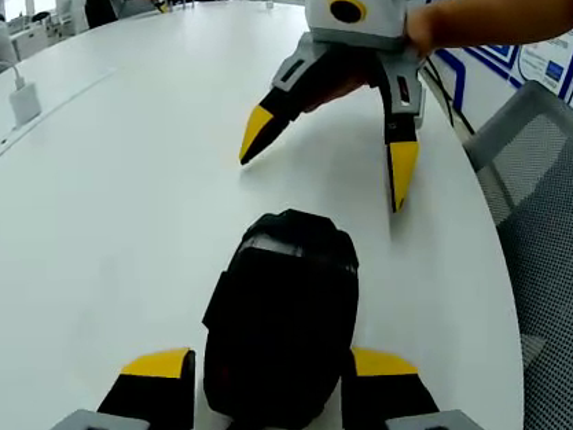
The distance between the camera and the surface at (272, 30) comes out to 72 cm.
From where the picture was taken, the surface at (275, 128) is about 24 cm away.
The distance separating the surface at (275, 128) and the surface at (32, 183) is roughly 25 cm.
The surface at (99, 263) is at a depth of 17 cm.
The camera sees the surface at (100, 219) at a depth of 19 cm.
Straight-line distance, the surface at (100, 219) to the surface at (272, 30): 76 cm.
